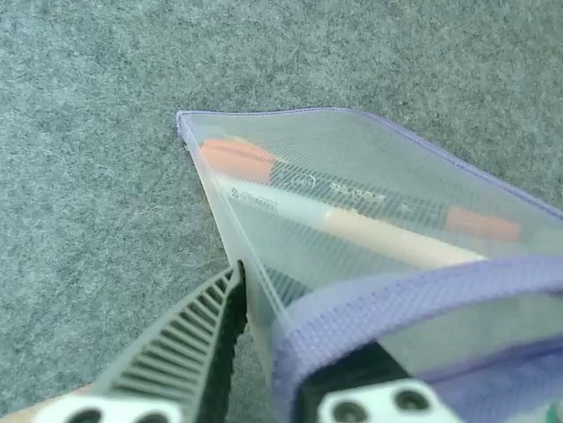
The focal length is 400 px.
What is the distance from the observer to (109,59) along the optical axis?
247mm

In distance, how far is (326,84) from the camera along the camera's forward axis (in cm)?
28.3

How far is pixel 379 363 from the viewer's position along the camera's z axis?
0.089 m

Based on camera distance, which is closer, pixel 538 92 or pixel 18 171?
pixel 18 171

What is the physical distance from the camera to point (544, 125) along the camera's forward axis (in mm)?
331

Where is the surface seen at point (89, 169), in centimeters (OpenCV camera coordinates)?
(-11.7, -2.5, 24.5)

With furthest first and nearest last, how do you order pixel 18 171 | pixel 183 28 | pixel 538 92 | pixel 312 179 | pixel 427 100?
1. pixel 538 92
2. pixel 427 100
3. pixel 183 28
4. pixel 18 171
5. pixel 312 179

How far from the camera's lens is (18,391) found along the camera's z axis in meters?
0.233

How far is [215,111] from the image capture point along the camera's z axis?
0.263 meters

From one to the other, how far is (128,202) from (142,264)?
0.041 m

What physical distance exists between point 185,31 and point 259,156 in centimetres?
10.7

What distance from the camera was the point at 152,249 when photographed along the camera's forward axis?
25.5 centimetres

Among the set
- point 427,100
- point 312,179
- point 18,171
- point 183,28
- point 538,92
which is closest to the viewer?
point 312,179

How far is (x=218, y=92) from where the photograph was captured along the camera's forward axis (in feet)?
0.866

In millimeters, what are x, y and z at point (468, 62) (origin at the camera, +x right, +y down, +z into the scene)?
(147, -116, 312)

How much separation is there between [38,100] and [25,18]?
0.049m

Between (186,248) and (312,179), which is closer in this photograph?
(312,179)

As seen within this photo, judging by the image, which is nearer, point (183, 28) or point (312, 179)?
point (312, 179)

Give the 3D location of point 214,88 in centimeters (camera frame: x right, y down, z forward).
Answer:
(-4.4, -8.1, 26.3)

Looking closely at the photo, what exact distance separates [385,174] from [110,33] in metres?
0.189

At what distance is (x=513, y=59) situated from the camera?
0.323 meters

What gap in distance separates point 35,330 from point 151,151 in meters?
0.127

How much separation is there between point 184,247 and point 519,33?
31.5cm
